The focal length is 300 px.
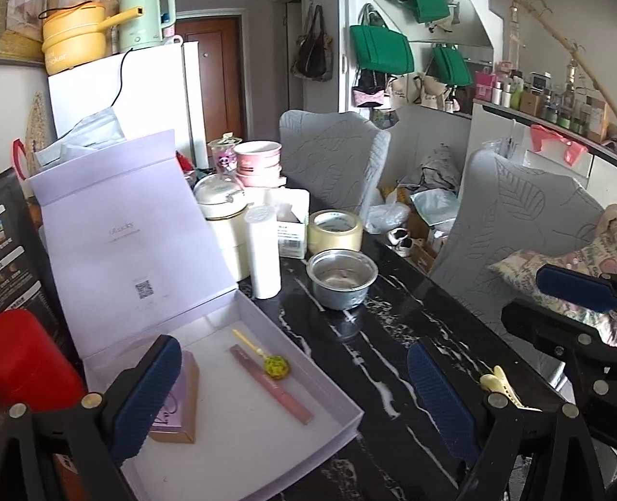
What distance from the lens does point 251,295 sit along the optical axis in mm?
441

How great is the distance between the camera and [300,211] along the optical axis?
490 millimetres

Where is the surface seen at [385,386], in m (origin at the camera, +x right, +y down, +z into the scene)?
(0.090, 0.157, 0.310)

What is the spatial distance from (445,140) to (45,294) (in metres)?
2.307

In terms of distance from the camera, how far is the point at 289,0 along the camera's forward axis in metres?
2.154

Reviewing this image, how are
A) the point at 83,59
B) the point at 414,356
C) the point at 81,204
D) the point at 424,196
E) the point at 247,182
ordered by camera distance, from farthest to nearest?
the point at 424,196 > the point at 83,59 > the point at 247,182 > the point at 81,204 > the point at 414,356

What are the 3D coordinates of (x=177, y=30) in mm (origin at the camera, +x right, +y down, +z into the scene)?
(-1512, -2664, 2564)

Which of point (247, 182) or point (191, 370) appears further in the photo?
point (247, 182)

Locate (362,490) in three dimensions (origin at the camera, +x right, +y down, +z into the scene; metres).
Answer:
(0.055, 0.225, 0.209)

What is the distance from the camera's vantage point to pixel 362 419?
27.7cm

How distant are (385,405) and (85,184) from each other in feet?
1.563

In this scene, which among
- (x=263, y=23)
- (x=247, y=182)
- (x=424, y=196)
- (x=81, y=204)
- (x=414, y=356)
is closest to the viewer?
(x=414, y=356)

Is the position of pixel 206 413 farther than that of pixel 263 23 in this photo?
No

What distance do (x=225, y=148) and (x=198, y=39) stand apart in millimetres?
3268

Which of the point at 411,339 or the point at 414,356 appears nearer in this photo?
the point at 414,356

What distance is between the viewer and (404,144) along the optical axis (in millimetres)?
2173

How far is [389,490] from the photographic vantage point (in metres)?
0.206

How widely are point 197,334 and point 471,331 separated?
38.3 centimetres

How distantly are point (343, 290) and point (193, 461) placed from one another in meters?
0.269

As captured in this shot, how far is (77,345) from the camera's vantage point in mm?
250

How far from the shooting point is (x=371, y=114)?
75.30 inches

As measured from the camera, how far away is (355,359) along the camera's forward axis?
0.345 meters

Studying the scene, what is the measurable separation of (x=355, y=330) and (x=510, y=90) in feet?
5.390
